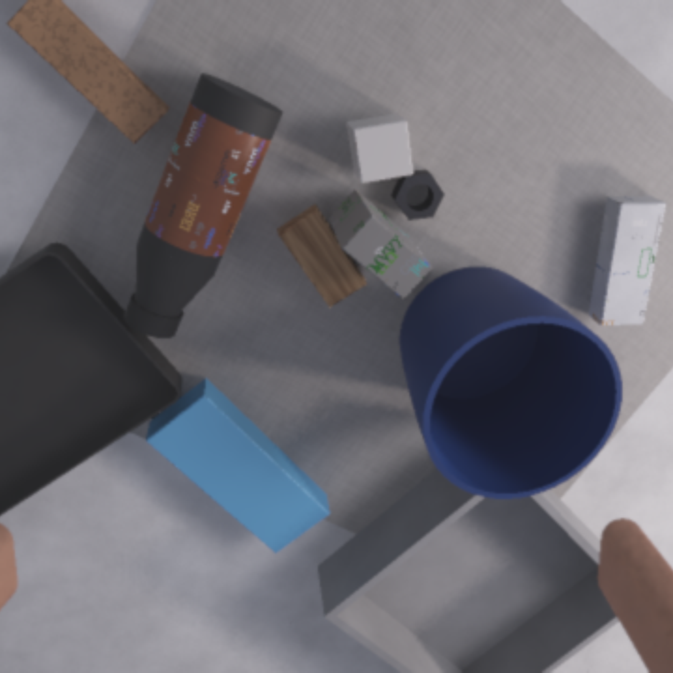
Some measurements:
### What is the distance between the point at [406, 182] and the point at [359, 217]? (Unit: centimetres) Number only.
4.8

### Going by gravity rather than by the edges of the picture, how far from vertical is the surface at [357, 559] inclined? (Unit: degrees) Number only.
0

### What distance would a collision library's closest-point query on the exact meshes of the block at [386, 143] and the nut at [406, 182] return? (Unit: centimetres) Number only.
0.4

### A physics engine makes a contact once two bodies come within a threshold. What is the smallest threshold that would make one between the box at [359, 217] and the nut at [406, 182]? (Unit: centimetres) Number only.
0.8

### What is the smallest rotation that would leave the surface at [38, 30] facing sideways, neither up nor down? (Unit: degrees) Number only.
90

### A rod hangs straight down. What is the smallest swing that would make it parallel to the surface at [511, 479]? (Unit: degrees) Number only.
2

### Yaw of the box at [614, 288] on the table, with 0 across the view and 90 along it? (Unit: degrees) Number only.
90

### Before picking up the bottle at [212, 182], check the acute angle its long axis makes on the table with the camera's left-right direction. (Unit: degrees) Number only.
65

